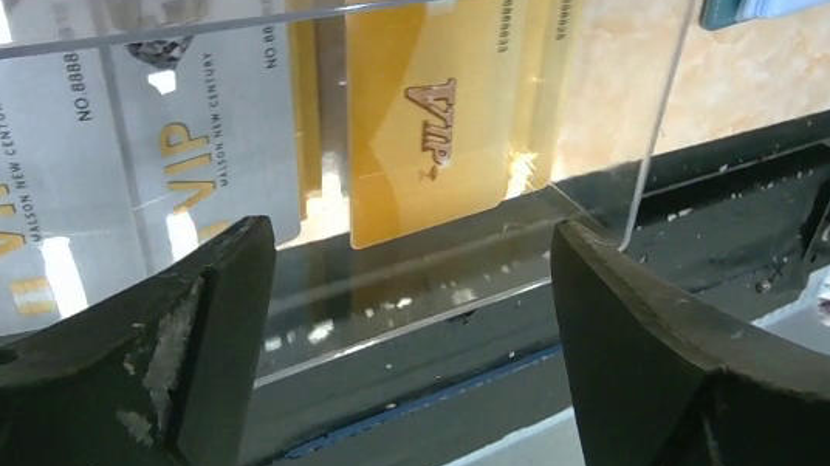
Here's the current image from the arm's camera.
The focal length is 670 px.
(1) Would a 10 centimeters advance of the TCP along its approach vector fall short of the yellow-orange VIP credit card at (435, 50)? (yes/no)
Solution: no
